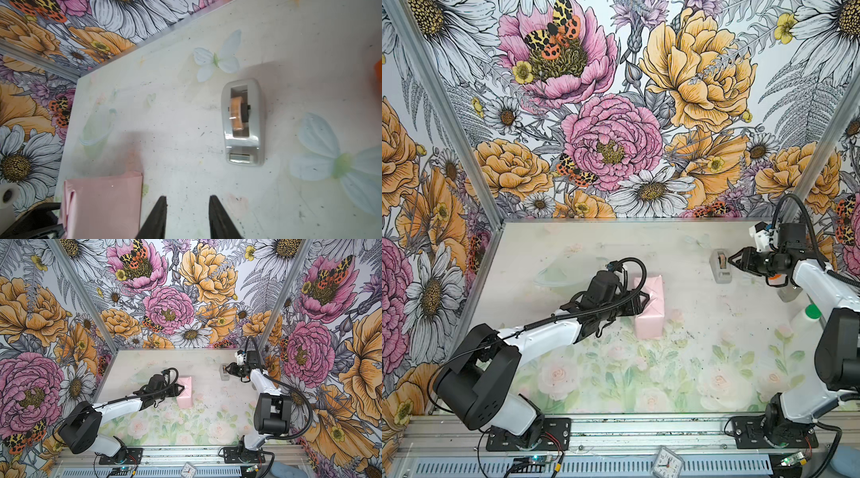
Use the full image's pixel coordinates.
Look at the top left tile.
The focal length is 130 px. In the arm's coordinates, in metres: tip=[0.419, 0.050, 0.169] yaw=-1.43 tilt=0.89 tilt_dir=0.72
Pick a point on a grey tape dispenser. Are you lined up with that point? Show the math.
Grey tape dispenser: at (243, 121)
Where the gripper would land if lowered vertically: (237, 179)
Offset right in the picture ~ 0.025 m
Offset up in the picture ~ 0.075 m
Picture right, in the arm's axes = (cos(yaw), sin(yaw)) = (cos(-1.43), sin(-1.43)) = (0.140, -0.990)
Picture up, in the arm's axes = (-sin(yaw), cos(yaw)) = (0.990, 0.140)
Move = offset right * picture right + offset up * picture up = 0.025 * (0.140, -0.990) + 0.075 * (0.990, 0.140) = (0.078, -0.014) m
New position = tip + move = (0.419, 0.050) + (0.078, -0.014) = (0.497, 0.036) m
Length of the move = sqrt(0.078**2 + (-0.014)**2) = 0.079 m
Lined up (within 0.02 m)? 0.079 >= 0.02, so no
